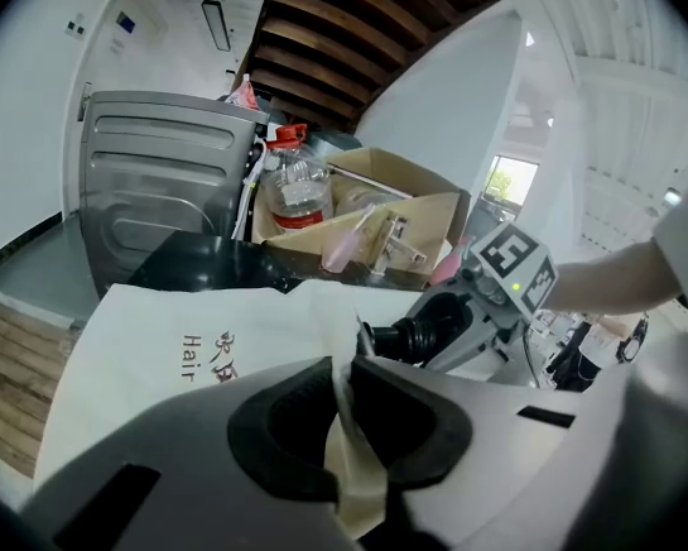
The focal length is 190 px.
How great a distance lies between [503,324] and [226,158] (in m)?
0.60

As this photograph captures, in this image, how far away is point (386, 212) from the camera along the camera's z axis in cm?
47.2

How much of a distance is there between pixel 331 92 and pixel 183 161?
77.01 inches

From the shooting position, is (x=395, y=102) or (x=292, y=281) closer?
(x=292, y=281)

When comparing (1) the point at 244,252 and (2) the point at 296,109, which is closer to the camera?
(1) the point at 244,252

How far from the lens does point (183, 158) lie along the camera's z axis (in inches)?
12.97

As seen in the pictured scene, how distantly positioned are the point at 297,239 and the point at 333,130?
1233 millimetres

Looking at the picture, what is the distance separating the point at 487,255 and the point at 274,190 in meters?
0.61

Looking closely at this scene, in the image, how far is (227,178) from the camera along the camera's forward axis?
15.88 inches

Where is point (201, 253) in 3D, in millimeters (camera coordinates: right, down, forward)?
(-262, -39, 300)

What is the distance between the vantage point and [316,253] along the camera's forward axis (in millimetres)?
469

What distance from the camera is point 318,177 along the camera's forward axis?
1.958 ft

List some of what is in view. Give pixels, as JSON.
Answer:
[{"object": "bag", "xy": [182, 329]}]

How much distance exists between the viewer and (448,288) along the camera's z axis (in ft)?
0.77

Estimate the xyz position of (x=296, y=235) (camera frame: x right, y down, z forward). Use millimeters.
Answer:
(-113, -94, 435)

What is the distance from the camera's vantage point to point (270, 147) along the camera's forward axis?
44.1 cm

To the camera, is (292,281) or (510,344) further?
(292,281)

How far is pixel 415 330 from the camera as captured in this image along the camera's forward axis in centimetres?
19.6
